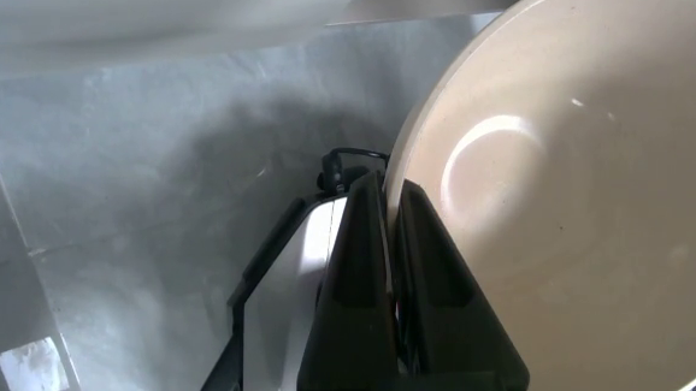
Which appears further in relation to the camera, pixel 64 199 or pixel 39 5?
pixel 64 199

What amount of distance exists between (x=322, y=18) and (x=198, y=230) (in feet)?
1.20

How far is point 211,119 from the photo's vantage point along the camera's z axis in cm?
59.8

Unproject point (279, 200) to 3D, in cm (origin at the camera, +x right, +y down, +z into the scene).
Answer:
(-11.4, 0.8, 66.1)

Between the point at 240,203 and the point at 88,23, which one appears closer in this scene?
the point at 88,23

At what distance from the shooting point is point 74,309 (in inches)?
22.62

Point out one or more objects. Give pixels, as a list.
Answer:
- bowl (565, 193)

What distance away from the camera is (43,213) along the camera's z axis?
54.4cm

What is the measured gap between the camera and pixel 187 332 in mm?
653

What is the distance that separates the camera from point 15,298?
1.661 feet

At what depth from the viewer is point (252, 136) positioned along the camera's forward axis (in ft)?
2.05

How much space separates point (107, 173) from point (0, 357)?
9.97 inches

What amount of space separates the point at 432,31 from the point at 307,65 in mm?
242

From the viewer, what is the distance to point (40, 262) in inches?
21.74

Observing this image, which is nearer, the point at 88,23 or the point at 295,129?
the point at 88,23

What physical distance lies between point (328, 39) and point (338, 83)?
0.07 meters

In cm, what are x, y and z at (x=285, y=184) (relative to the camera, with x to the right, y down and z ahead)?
(-10.4, -1.8, 66.0)

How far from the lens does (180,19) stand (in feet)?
1.27
